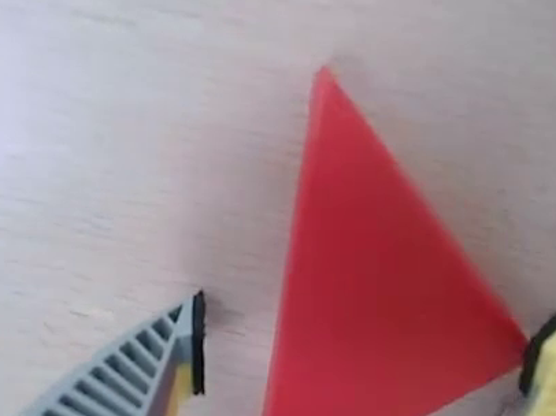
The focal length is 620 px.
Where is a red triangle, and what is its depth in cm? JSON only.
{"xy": [392, 326], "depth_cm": 11.9}
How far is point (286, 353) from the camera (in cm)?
12.2
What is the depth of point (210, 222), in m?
0.118
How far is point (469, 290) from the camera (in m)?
0.118
